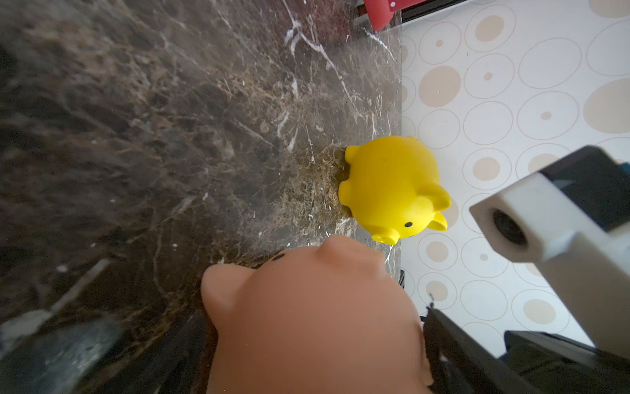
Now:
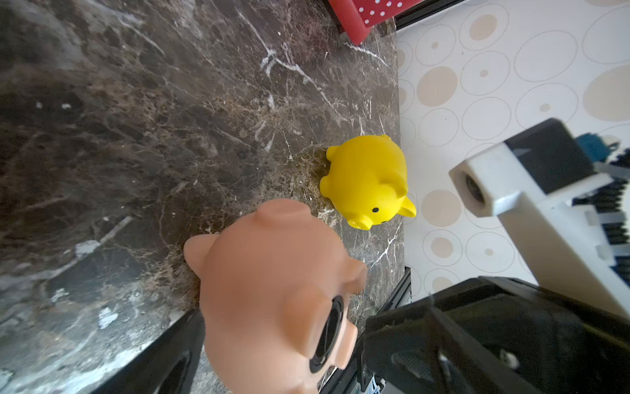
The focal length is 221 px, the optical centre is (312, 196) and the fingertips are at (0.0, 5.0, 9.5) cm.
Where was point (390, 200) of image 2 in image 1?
[425, 214]
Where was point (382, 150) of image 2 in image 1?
[417, 155]
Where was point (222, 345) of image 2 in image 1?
out of view
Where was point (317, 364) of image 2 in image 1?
out of view
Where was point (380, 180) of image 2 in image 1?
[417, 191]
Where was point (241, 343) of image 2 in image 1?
out of view
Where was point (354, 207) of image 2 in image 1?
[382, 220]
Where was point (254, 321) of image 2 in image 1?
out of view
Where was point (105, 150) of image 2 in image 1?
[61, 149]
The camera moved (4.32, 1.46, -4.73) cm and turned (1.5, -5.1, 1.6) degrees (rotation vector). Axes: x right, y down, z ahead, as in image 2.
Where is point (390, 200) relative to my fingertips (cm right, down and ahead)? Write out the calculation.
Match in image 1: (425, 214)
Lens distortion: small
With the camera's turn undone = (425, 214) rotated by (-1.5, 5.1, -1.6) degrees = (452, 217)
Disparity in x = 452 - 390 = 62 px
Pixels from centre = 452 - 312 = 140 px
Depth = (focal length · move right - pixels from centre · move ahead) / disparity = (221 · 4.32 - 140 · (-4.73)) / 62 = (954.72 - (-662.2)) / 62 = 1616.92 / 62 = 26.1 cm
Right of the camera = (x - centre x) · depth / focal length = (390 - 312) · 26.1 / 221 = 9.2 cm
Down from the camera = (y - centre y) · depth / focal length = (200 - 196) · 26.1 / 221 = 0.5 cm
Offset = (right, down, depth) - fingertips = (9.2, 0.5, 26.1) - (0.0, 5.0, 9.5) = (9.2, -4.5, 16.6) cm
Would the fingertips close on that exact spot? no
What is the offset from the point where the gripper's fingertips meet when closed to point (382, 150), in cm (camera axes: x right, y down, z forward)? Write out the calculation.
Match in image 1: (417, 155)
Lens distortion: small
With the camera's turn undone = (417, 155) rotated by (-1.5, 5.1, -1.6) degrees = (440, 156)
Disparity in x = 440 - 382 = 58 px
Pixels from centre = 440 - 312 = 128 px
Depth = (focal length · move right - pixels from centre · move ahead) / disparity = (221 · 4.32 - 128 · (-4.73)) / 58 = (954.72 - (-605.44)) / 58 = 1560.16 / 58 = 26.9 cm
Right of the camera ≈ 8.6 cm
Down from the camera ≈ -5.3 cm
Offset = (right, down, depth) - fingertips = (8.6, -5.3, 26.9) - (0.0, 5.0, 9.5) = (8.6, -10.3, 17.4) cm
Would the fingertips close on that exact spot? no
